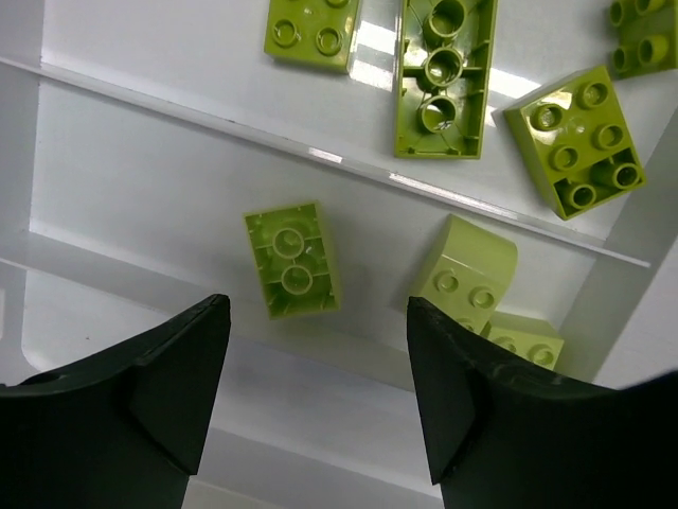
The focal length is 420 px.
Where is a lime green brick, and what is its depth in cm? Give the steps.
Location: (291, 260)
Edge pixels: (280, 208), (308, 312)
Size in pixels = √((308 − 280)² + (312 − 208)²) = 108 px
Actual size ≈ 4.6 cm
Depth = focal length × actual size / size in pixels = 420 × 4.6 / 108 = 17.9 cm
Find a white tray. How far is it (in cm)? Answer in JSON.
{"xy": [159, 101], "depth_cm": 18.0}
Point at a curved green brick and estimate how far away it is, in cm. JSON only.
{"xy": [466, 270], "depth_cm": 16.9}
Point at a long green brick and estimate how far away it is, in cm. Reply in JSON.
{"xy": [440, 73], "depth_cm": 15.4}
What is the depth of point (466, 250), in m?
0.171
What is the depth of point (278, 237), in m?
0.171
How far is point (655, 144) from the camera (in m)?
0.167
